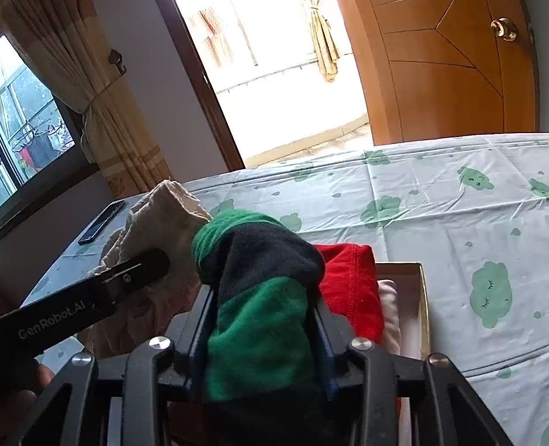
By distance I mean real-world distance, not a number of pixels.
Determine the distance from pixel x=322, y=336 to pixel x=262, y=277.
1.1 inches

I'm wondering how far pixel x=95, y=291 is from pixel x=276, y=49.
107.2 inches

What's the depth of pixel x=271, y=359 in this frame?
3.0 inches

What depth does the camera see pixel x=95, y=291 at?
3.5 inches

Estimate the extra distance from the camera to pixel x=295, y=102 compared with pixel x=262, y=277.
95.4 inches

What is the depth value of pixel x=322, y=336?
3.0 inches

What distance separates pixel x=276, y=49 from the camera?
86.9 inches

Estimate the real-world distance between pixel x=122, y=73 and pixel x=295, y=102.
78.2 inches

